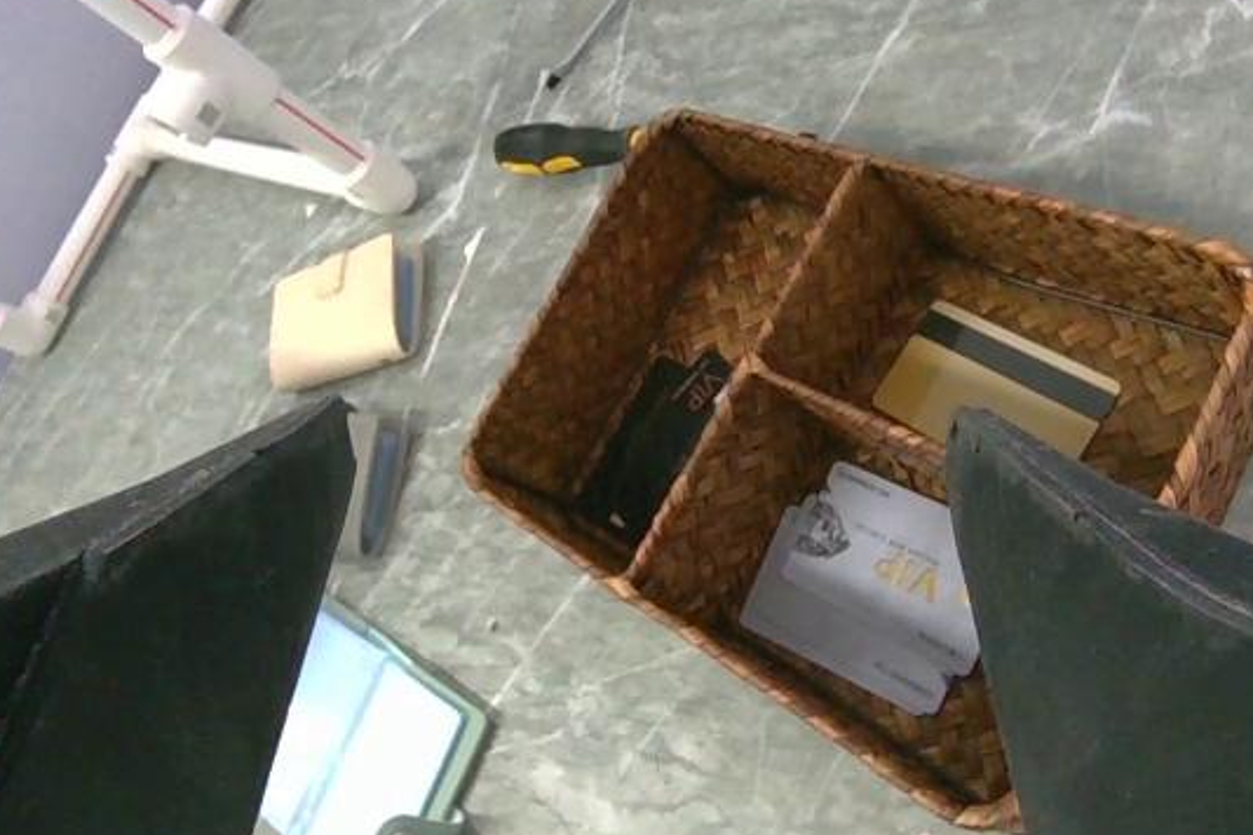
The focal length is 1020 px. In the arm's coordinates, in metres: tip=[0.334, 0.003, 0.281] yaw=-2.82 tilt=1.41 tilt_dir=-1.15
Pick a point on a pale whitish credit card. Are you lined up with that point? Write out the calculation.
Pale whitish credit card: pixel (791, 618)
Where the gripper would land, going straight down: (1060, 686)
Gap right in the picture ~ -0.099 m
Gap up in the picture ~ 0.033 m
Picture right, in the arm's axes = (cos(yaw), sin(yaw)) = (cos(-2.82), sin(-2.82)) = (-0.949, -0.316)
Picture up, in the arm's axes = (-sin(yaw), cos(yaw)) = (0.316, -0.949)
Move = gap right * picture right + gap up * picture up = -0.099 * (-0.949, -0.316) + 0.033 * (0.316, -0.949) = (0.104, 0.000) m
New position = tip + move = (0.334, 0.003) + (0.104, 0.000) = (0.438, 0.003) m
Length of the move = sqrt(0.104**2 + 0.000**2) = 0.104 m
Lined up (within 0.02 m)? 0.104 >= 0.02, so no
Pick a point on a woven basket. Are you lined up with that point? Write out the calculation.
Woven basket: pixel (827, 268)
Where the gripper would land, going straight down: (1060, 686)
Gap right in the picture ~ -0.049 m
Gap up in the picture ~ 0.149 m
Picture right, in the arm's axes = (cos(yaw), sin(yaw)) = (cos(-2.82), sin(-2.82)) = (-0.949, -0.316)
Picture up, in the arm's axes = (-sin(yaw), cos(yaw)) = (0.316, -0.949)
Move = gap right * picture right + gap up * picture up = -0.049 * (-0.949, -0.316) + 0.149 * (0.316, -0.949) = (0.094, -0.126) m
New position = tip + move = (0.334, 0.003) + (0.094, -0.126) = (0.428, -0.123) m
Length of the move = sqrt(0.094**2 + (-0.126)**2) = 0.157 m
Lined up (within 0.02 m)? 0.157 >= 0.02, so no
